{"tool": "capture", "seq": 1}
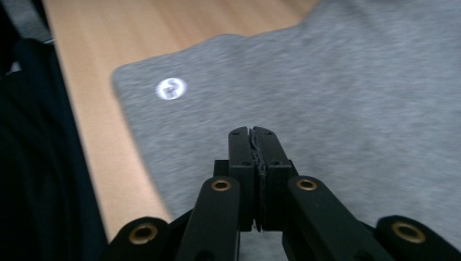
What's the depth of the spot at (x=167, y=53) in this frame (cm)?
Around 17.0 centimeters
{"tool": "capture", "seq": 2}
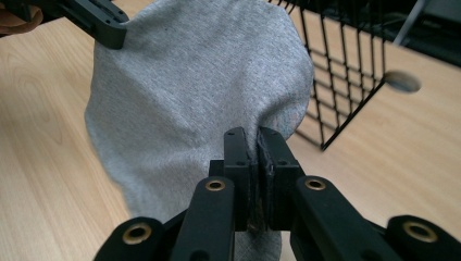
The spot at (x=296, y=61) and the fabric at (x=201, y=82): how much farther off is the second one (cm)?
Around 3.6 centimeters
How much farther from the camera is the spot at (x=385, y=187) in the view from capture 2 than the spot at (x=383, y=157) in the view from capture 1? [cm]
10.7 centimeters
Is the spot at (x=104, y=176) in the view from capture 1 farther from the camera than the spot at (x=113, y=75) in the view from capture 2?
No
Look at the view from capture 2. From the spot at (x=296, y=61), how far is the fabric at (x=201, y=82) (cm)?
Around 6.9 centimeters
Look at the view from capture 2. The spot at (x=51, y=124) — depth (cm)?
Around 28.9 centimeters
